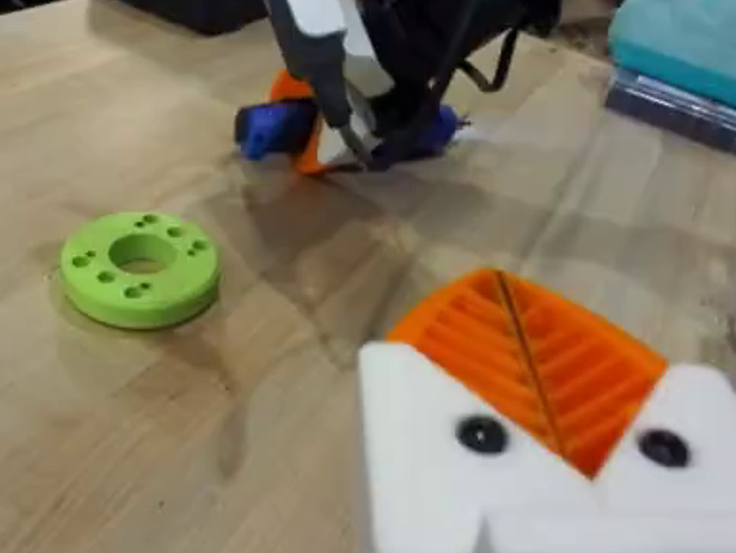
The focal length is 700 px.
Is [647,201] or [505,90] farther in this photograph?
[505,90]

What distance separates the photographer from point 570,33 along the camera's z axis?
1.46m

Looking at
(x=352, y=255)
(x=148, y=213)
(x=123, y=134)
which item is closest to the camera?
(x=148, y=213)

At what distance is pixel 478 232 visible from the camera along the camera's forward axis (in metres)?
0.53

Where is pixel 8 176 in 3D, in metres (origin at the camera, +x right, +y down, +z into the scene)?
(-0.239, -0.066, 0.450)

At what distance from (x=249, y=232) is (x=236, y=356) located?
115mm

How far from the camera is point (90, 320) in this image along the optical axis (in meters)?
0.37

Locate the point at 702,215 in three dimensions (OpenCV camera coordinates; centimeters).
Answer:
(29.4, -5.4, 63.1)

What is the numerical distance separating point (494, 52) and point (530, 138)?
8.78 inches

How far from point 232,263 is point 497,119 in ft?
1.21

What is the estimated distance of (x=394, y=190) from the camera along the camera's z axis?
21.53 inches

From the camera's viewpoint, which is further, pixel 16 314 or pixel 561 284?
pixel 561 284

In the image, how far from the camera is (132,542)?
0.28 metres

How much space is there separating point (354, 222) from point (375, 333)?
114mm

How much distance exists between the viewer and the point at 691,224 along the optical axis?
61.4 cm

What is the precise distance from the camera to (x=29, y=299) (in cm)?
37.1

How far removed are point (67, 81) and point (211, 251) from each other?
27.3 cm

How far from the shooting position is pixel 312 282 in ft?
1.44

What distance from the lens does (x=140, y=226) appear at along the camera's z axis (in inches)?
16.22

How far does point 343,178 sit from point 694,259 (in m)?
0.29

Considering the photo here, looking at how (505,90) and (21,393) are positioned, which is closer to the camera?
(21,393)

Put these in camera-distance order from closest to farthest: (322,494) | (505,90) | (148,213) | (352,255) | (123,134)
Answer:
(322,494), (148,213), (352,255), (123,134), (505,90)

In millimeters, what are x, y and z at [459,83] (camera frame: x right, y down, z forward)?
(98, -208, 753)
